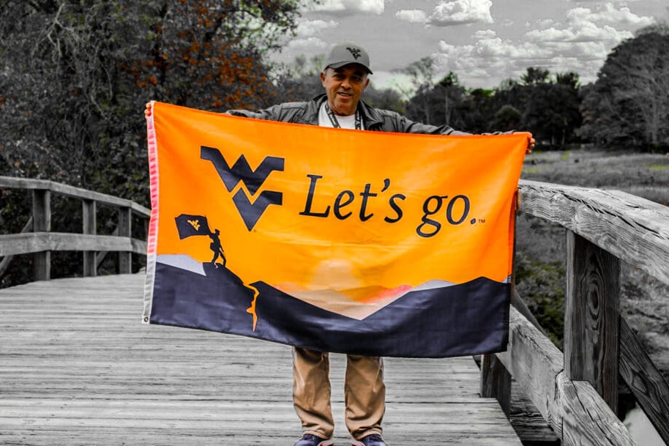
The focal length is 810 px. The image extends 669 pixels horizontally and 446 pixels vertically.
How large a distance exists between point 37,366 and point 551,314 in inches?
271

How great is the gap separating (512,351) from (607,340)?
0.99m

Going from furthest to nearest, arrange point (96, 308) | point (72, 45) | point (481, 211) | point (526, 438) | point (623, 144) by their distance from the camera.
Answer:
point (623, 144) > point (72, 45) > point (96, 308) > point (526, 438) > point (481, 211)

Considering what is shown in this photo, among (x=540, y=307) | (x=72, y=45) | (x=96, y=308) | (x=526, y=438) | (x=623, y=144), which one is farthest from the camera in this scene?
(x=623, y=144)

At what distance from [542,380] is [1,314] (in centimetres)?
491

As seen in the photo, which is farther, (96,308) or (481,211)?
(96,308)

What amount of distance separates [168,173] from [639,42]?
66.6 m

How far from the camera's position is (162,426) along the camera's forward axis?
3693 millimetres

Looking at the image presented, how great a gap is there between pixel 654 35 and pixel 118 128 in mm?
55582

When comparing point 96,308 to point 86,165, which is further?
point 86,165

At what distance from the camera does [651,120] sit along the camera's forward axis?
190 feet

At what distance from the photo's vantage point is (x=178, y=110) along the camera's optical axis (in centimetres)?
355

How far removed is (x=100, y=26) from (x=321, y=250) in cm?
1162

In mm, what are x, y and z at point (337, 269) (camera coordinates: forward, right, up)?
(3256, 11, -185)

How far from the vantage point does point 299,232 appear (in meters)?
3.29

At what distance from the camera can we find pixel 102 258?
13.4 meters

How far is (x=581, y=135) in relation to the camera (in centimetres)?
7902

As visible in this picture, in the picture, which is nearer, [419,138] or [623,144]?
[419,138]

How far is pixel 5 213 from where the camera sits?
14917 mm

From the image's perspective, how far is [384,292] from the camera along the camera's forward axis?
323cm

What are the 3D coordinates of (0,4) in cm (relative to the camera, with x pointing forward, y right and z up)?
(1386, -565, 369)

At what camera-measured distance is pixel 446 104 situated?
7406 cm

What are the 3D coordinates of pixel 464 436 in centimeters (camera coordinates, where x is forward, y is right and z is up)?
(354, 57, -94)
